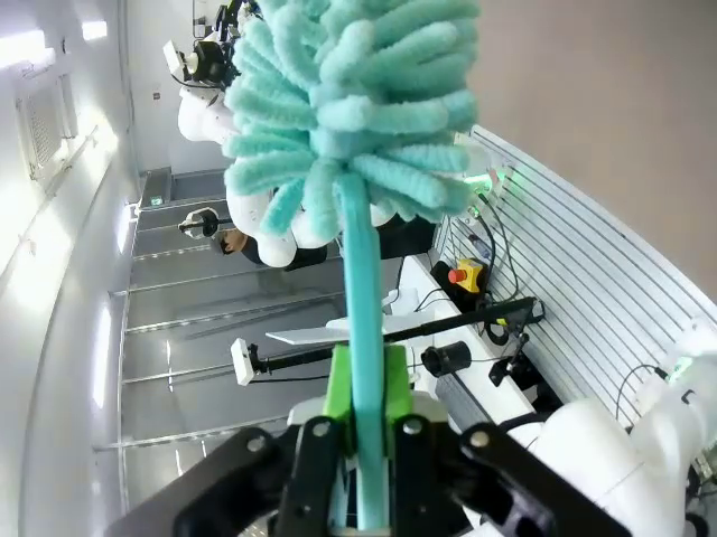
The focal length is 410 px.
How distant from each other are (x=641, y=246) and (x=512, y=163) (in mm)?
328

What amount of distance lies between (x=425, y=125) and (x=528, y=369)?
38.05 inches

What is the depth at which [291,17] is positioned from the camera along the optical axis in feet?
0.328

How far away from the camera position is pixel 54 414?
1924mm

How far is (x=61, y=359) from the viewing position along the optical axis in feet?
7.120

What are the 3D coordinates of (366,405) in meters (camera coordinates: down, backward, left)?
(0.038, -0.115, -0.002)

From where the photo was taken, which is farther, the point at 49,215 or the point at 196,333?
the point at 196,333

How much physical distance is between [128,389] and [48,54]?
9.597 ft

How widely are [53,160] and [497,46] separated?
284.0cm

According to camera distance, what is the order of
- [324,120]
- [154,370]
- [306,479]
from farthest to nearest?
[154,370], [324,120], [306,479]

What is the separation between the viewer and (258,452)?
9.2 cm

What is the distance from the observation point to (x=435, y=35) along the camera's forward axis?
0.333 ft

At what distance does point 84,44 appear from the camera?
2.510m

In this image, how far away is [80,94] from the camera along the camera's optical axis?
100.64 inches

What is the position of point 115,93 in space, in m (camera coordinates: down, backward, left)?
(-2.020, -3.548, 2.668)

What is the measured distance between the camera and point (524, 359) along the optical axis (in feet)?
3.138

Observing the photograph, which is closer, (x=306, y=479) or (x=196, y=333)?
(x=306, y=479)

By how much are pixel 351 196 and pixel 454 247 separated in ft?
3.309

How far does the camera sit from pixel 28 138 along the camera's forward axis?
1.773 m

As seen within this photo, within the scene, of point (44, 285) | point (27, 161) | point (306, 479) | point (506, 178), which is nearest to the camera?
point (306, 479)

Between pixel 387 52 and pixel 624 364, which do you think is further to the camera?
pixel 624 364

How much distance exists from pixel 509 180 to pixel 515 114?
136 mm

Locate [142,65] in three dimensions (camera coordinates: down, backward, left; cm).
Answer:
(-268.6, -410.9, 273.7)
